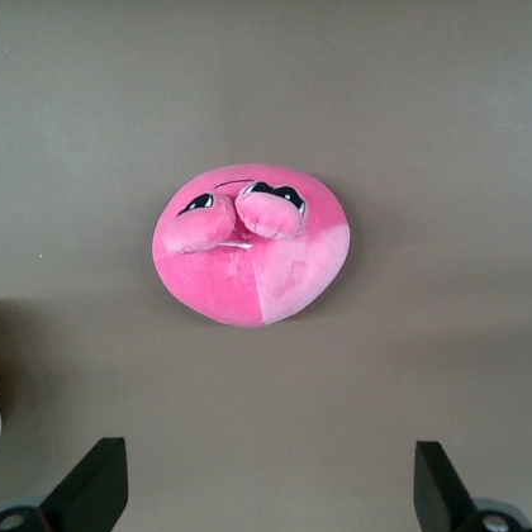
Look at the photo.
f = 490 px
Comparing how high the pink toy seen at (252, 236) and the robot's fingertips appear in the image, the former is higher.
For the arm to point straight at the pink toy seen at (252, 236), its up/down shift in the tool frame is 6 centimetres up.
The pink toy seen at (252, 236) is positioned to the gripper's left.
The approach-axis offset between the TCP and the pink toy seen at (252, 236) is 25 centimetres.
